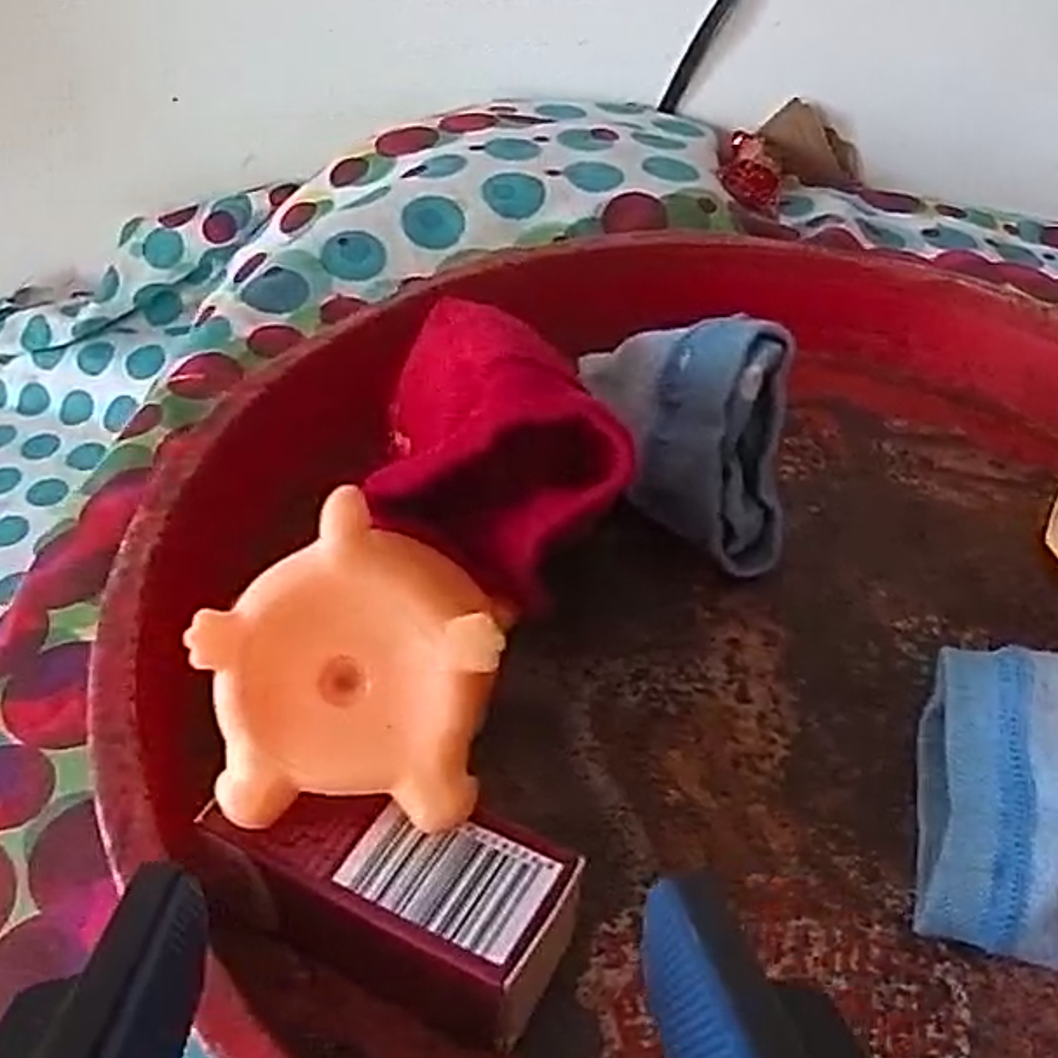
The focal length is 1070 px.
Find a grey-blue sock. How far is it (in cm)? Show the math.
Pixel: (706, 427)
Endpoints: (676, 537), (688, 326)
Size in pixels = sqrt((688 - 676)^2 + (537 - 326)^2) = 211 px
True size: about 5.2 cm
Distance from the camera = focal length * true size / size in pixels = 1070 * 5.2 / 211 = 26.4 cm
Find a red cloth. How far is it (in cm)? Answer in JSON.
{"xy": [499, 441], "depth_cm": 20.8}
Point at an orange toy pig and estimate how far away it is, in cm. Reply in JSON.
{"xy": [342, 678], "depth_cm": 17.6}
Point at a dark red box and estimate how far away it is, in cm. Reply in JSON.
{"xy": [419, 905], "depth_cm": 17.1}
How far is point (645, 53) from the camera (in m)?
0.468
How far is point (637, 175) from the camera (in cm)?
41.3
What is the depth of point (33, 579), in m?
0.284
